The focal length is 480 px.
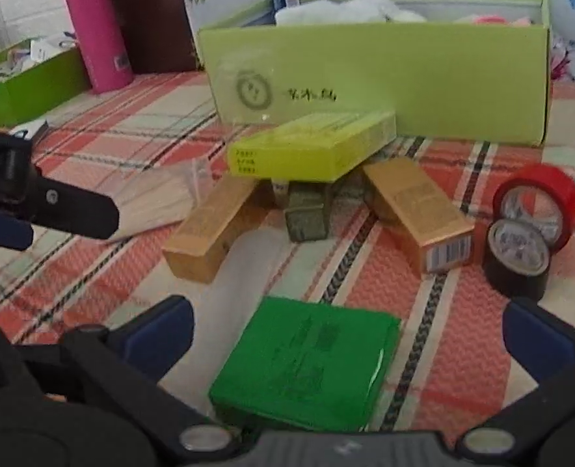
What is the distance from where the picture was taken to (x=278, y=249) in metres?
0.281

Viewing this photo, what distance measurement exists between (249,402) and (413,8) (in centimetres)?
40.3

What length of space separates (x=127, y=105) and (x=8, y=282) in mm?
299

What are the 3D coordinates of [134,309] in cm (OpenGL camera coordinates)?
(-8.8, -4.4, -26.5)

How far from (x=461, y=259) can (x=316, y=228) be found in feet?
0.274

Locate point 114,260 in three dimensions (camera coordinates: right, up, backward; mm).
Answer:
(-115, -19, -306)

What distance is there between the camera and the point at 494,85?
292 millimetres

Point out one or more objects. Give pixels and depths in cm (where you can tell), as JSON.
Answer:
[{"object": "flat green packet", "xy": [306, 363]}, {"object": "red tape roll", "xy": [540, 203], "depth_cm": 21.8}, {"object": "black tape roll", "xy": [518, 259], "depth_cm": 21.0}]

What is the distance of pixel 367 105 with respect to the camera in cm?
35.1

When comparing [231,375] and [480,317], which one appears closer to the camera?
[231,375]

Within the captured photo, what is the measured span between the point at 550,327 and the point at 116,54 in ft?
2.160

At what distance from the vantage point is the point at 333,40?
1.070ft

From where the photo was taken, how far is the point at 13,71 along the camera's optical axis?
64.7 centimetres

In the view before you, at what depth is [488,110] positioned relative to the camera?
306mm

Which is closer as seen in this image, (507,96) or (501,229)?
(501,229)

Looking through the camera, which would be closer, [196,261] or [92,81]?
[196,261]

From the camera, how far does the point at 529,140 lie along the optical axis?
306 millimetres

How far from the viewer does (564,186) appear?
0.210 meters
